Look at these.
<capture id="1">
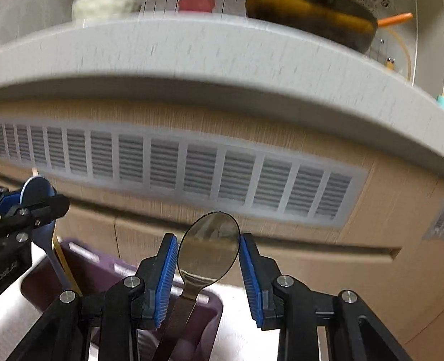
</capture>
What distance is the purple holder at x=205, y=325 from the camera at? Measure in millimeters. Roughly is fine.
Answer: 166 mm
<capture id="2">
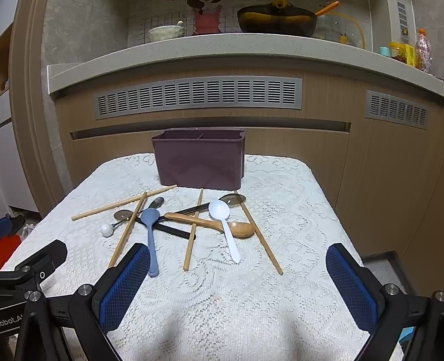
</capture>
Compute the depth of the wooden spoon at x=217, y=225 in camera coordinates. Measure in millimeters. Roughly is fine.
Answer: 309 mm
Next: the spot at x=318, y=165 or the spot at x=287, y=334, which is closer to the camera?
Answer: the spot at x=287, y=334
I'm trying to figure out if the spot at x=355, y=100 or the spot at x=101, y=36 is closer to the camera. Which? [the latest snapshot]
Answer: the spot at x=355, y=100
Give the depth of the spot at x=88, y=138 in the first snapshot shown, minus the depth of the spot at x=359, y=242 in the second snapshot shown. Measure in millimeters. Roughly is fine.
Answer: -449 mm
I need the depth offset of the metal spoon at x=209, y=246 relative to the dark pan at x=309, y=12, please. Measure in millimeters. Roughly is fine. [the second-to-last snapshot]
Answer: -151 mm
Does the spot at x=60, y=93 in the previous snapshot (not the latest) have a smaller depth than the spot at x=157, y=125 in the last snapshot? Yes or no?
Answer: yes
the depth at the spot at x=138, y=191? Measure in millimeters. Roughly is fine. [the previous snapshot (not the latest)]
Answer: 237 mm
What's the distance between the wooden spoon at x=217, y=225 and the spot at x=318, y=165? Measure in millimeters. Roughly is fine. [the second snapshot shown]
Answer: 379 mm
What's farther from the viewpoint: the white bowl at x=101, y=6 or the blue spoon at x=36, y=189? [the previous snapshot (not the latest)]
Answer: the white bowl
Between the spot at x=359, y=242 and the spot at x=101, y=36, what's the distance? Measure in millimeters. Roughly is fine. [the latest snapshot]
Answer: 1436 mm
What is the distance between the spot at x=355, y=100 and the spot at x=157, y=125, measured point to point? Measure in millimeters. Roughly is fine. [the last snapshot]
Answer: 547 mm
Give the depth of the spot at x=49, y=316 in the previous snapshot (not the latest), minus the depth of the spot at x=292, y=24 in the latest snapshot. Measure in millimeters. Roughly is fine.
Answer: -462 mm
